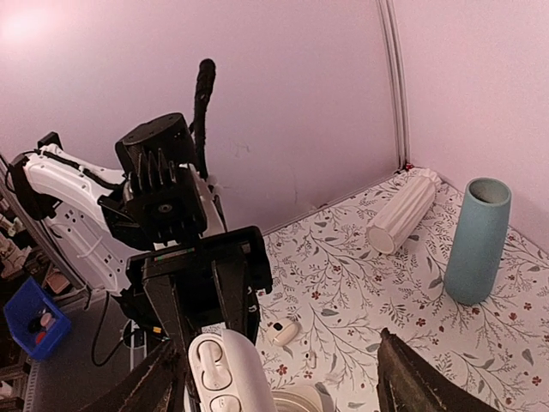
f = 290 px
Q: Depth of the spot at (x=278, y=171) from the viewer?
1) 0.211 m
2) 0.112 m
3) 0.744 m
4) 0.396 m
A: 3
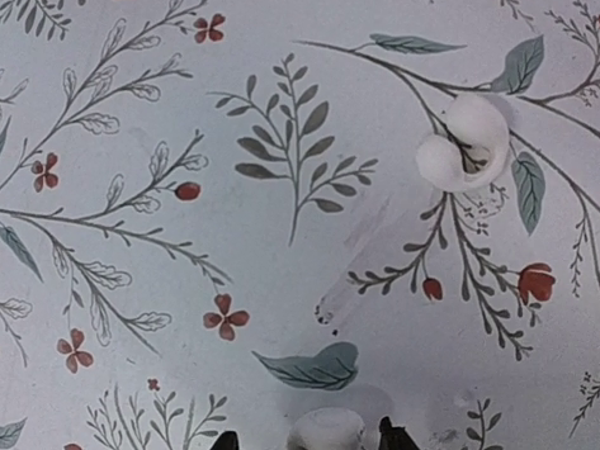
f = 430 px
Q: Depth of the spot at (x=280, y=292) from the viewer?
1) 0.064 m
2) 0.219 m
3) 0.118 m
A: 3
